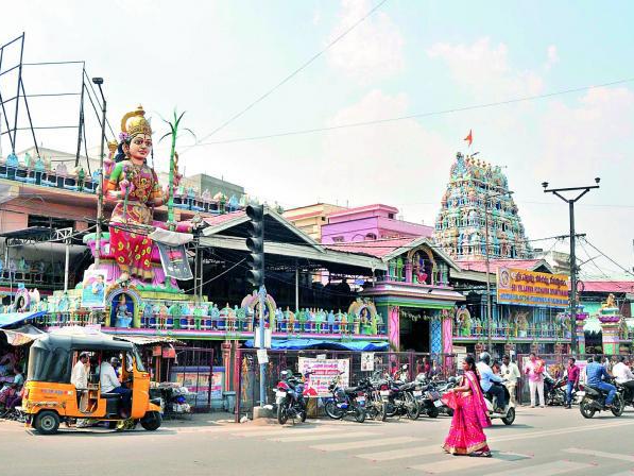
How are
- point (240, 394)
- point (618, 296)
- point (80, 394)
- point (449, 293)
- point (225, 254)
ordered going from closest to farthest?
point (80, 394)
point (240, 394)
point (225, 254)
point (449, 293)
point (618, 296)

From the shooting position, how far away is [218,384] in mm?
20448

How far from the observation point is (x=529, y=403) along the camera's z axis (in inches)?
1003

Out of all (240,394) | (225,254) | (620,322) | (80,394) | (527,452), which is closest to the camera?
(527,452)

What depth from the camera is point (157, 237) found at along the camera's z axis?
22281 mm

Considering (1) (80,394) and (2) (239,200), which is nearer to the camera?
(1) (80,394)

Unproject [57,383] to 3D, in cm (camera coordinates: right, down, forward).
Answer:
(-546, 305, 1431)

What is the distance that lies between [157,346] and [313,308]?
46.5 feet

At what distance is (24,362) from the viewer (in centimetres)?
2082

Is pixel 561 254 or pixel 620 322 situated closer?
pixel 620 322

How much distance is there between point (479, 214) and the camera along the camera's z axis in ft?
197

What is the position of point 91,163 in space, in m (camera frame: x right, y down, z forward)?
(-12.07, -4.01, 36.52)

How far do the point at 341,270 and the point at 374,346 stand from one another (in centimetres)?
413

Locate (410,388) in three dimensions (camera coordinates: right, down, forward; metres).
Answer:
(2.55, 4.11, 19.11)

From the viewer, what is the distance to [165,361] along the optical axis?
766 inches

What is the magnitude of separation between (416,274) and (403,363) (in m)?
8.83

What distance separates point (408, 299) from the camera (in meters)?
29.7

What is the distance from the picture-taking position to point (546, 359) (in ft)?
91.0

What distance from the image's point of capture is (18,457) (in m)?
10.3

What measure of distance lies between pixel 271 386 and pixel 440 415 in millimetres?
5107

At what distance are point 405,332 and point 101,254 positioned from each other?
18.0m

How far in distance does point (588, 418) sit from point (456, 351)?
1380 cm

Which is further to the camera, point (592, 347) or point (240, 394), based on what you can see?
point (592, 347)
